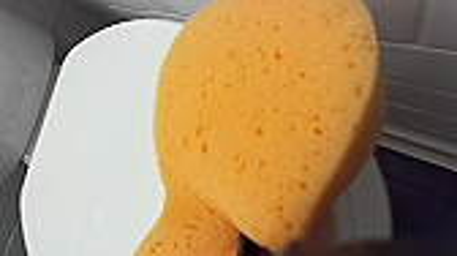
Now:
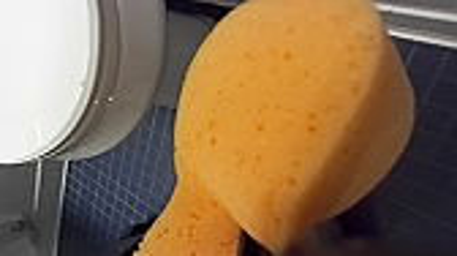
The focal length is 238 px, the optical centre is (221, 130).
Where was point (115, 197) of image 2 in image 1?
out of view
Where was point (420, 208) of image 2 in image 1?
out of view
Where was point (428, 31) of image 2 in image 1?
out of view
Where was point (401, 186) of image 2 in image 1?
out of view
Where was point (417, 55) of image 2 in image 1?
out of view
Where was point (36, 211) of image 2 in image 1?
out of view
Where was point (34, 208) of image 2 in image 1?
out of view
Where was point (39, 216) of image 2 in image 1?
out of view
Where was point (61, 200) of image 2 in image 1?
out of view
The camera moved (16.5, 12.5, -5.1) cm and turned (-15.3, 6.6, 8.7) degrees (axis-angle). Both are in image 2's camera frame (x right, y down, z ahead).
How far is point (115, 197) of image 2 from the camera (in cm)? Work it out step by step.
Same point in image 1: out of view, so can't triangulate
Estimated depth ≈ 91.9 cm
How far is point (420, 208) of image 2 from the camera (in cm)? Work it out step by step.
Same point in image 1: out of view, so can't triangulate
Estimated depth ≈ 47.4 cm
